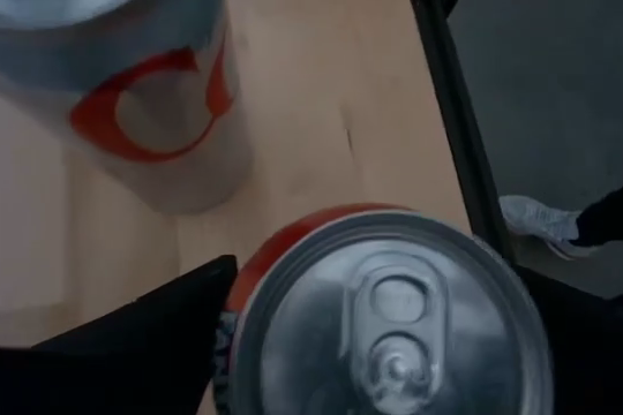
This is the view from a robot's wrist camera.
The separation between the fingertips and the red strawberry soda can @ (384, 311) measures 4.1 centimeters.
